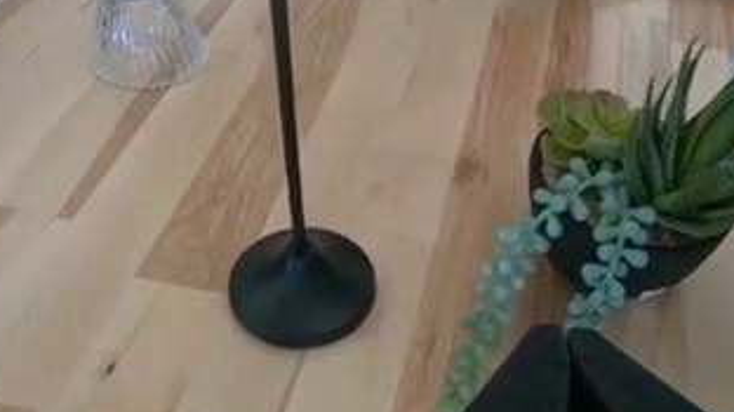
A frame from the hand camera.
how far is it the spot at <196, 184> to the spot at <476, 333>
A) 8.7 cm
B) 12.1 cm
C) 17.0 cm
C
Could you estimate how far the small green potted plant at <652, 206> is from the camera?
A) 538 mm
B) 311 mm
B
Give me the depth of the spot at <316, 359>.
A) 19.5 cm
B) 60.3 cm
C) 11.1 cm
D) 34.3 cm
D
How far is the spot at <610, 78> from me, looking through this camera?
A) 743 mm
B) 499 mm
B
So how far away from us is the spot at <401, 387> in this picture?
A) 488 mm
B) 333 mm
B
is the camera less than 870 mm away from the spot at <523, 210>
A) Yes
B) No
A
